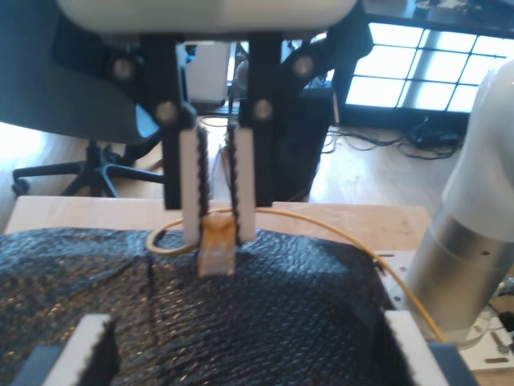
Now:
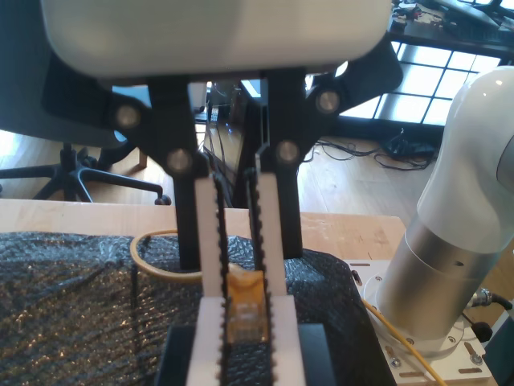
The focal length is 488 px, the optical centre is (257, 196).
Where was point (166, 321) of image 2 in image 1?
[193, 312]
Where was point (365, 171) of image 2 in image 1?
[389, 161]
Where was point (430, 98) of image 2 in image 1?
[454, 85]
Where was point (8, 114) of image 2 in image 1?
[35, 113]
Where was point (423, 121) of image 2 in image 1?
[448, 109]
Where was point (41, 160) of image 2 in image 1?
[67, 157]
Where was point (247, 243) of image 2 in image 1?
[271, 235]
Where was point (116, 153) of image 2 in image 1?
[140, 148]
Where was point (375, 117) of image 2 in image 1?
[398, 105]
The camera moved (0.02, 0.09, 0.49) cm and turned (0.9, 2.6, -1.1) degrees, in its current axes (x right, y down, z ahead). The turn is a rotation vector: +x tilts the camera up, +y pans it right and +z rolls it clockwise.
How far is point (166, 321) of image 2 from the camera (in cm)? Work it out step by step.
Match in image 1: (193, 312)
Lens distortion: small
Without the rotation = (193, 312) rotated by (-0.9, -2.6, 1.1) degrees = (168, 320)
Shift in x = 168 - 166 = 2 px, too small to triangulate
Depth ≈ 43.7 cm
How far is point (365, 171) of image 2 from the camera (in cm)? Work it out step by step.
Match in image 1: (389, 161)
Lens distortion: small
Without the rotation = (389, 161) rotated by (-0.9, -2.6, 1.1) degrees = (366, 171)
Shift in x = 366 - 365 = 1 px, too small to triangulate
Depth ≈ 238.1 cm
